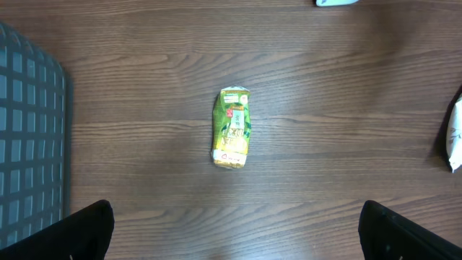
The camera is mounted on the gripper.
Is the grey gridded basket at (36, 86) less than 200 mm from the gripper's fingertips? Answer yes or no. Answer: no
